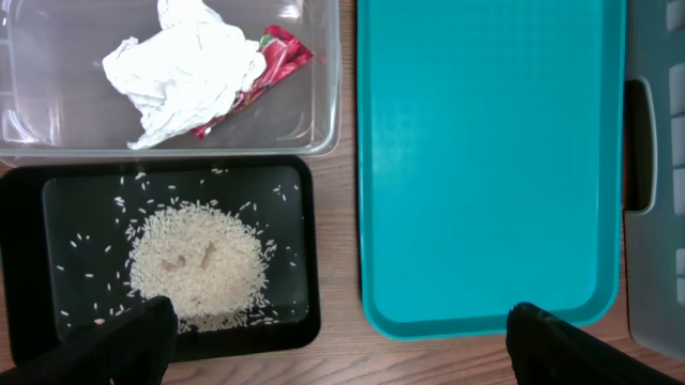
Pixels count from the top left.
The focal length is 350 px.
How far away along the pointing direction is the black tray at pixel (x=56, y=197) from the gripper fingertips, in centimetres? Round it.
around 23 centimetres
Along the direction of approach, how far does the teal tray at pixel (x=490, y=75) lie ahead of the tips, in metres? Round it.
around 0.33 metres
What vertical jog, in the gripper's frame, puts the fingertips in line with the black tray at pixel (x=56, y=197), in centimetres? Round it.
down by 8 centimetres
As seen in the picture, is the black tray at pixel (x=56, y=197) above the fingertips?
yes
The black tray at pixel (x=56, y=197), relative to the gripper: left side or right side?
left
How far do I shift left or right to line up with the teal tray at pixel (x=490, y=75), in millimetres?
right by 162 millimetres
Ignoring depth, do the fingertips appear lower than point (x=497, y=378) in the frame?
no
